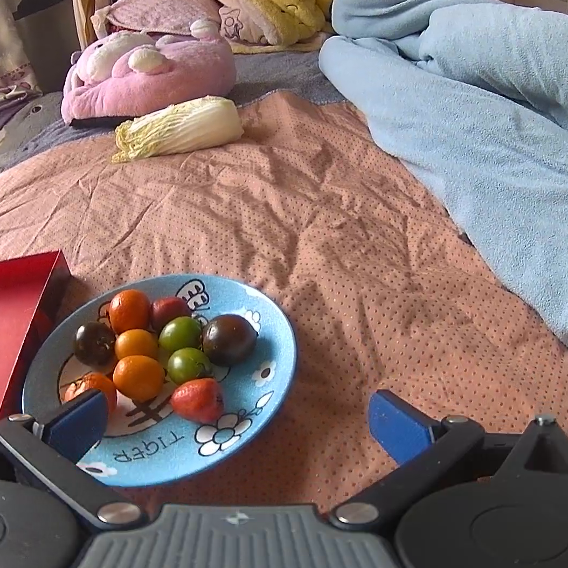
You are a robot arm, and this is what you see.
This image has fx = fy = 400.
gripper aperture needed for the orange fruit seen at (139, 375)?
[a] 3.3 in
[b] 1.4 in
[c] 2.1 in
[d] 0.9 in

[b] 1.4 in

